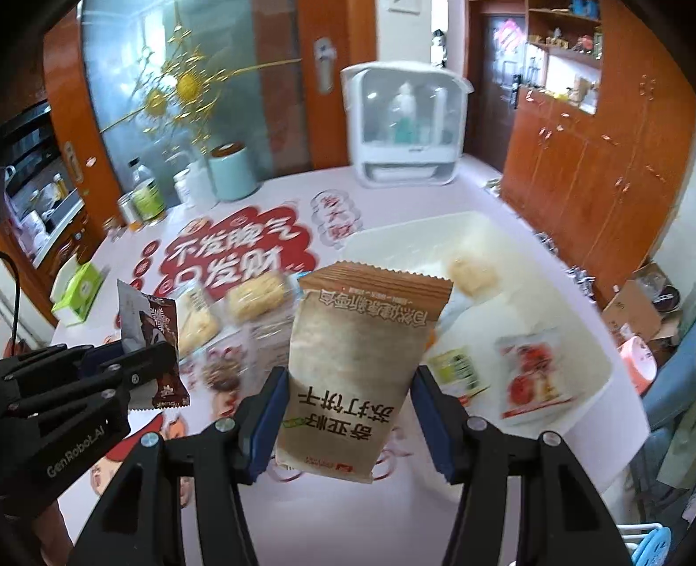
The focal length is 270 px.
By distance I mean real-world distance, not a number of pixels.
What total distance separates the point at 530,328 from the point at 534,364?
9.1 centimetres

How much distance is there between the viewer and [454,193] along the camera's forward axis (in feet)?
1.893

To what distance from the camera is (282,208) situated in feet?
1.813

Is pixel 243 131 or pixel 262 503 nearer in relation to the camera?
pixel 262 503

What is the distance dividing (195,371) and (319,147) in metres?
0.615

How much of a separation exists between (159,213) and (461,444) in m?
0.778

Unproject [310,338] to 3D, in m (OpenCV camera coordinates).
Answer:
(-0.016, 0.023, 0.110)

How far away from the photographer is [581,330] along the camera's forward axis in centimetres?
22.0

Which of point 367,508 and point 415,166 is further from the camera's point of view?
point 415,166

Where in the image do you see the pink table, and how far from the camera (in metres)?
(305,518), 0.183 metres

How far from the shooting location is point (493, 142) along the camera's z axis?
2348mm

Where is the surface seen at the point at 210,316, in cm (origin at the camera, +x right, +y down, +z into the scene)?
(-18.7, 4.4, 33.2)

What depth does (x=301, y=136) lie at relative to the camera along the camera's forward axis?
0.644 meters

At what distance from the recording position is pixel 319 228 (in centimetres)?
49.1

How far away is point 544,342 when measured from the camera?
24.3 cm

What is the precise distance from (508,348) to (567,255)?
68.86 inches

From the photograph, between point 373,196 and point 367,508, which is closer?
point 367,508

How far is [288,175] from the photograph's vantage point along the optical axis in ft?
2.211
